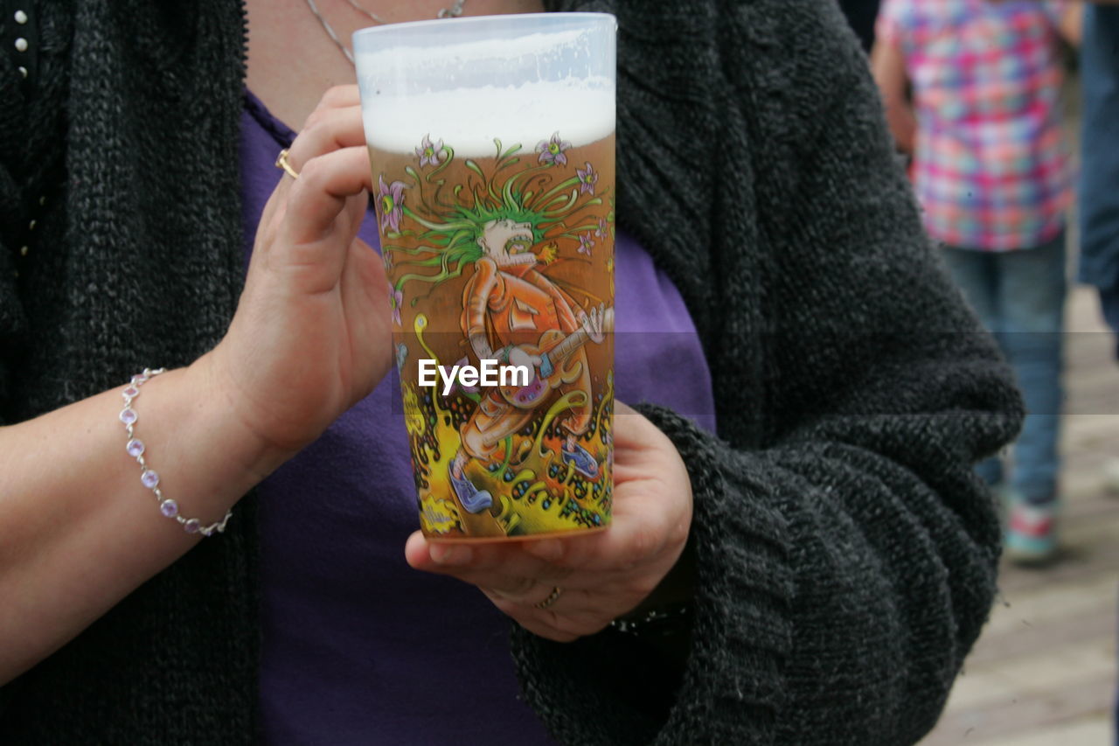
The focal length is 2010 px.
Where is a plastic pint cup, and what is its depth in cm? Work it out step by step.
Pixel: (496, 260)
Endpoints: (483, 18), (515, 533)
Size in the image = sqrt((515 - 483)^2 + (533 - 18)^2) = 516 px
Actual size: about 17.0 cm
Depth = focal length * actual size / size in the image = 2010 * 17.0 / 516 = 66.2 cm
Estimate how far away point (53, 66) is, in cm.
76.0
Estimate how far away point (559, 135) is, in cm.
65.5
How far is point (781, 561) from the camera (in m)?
0.795
